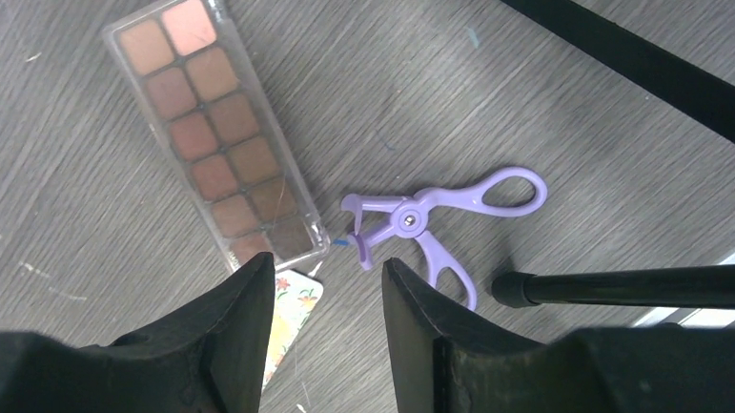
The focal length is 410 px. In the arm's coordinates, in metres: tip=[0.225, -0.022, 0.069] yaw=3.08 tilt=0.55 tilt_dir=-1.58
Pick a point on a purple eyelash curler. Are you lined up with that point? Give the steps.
Purple eyelash curler: at (406, 209)
Where the gripper would land: (332, 213)
Gap right in the image ≈ 0.035 m
Gap up in the image ≈ 0.007 m
Image right, in the arm's axes = (cos(yaw), sin(yaw)) = (cos(3.08), sin(3.08)) = (-0.998, 0.062)
Image up, in the arm's axes = (-sin(yaw), cos(yaw)) = (-0.062, -0.998)
Move = gap right × image right + gap up × image up = 0.035 × (-0.998, 0.062) + 0.007 × (-0.062, -0.998) = (-0.035, -0.005) m
Goal = tip + move = (0.225, -0.022) + (-0.035, -0.005) = (0.190, -0.027) m
Distance to move = √((-0.035)² + (-0.005)²) = 0.035 m
Lined up (within 0.02 m)? 0.035 ≥ 0.02, so no
